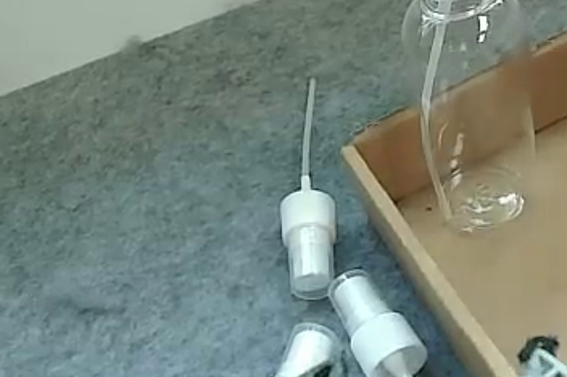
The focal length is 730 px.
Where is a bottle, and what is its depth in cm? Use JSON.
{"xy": [466, 29], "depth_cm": 22.1}
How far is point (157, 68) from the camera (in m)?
0.409
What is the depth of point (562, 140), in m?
0.306
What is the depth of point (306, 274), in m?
0.278
